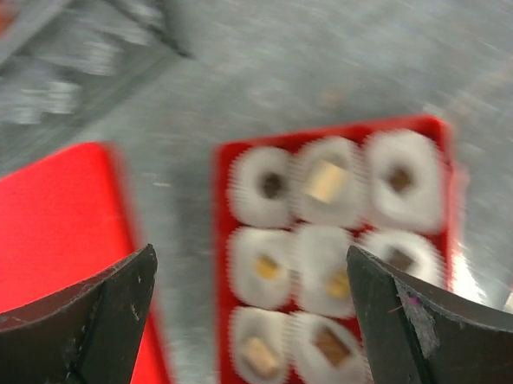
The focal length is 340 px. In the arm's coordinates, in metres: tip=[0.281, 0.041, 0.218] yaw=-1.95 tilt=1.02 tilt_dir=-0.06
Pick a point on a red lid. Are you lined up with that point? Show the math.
Red lid: pixel (47, 215)
Spot straight below the gripper: (347, 243)
Gap right in the picture ≈ -0.124 m
Gap up in the picture ≈ 0.022 m
Picture right, in the arm's axes = (cos(yaw), sin(yaw)) = (cos(-1.95), sin(-1.95)) = (-0.370, -0.929)
Picture up, in the arm's axes = (-sin(yaw), cos(yaw)) = (0.929, -0.370)
Move = gap right · picture right + gap up · picture up = -0.124 · (-0.370, -0.929) + 0.022 · (0.929, -0.370) = (0.066, 0.107) m
Target = tip + move = (0.281, 0.041) + (0.066, 0.107) = (0.347, 0.148) m
Length of the move = √(0.066² + 0.107²) = 0.126 m
Lined up (within 0.02 m)? 0.126 ≥ 0.02, so no
